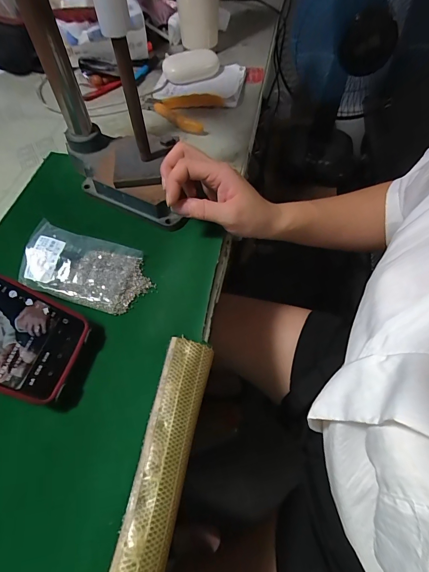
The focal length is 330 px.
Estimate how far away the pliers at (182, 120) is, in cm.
52.2
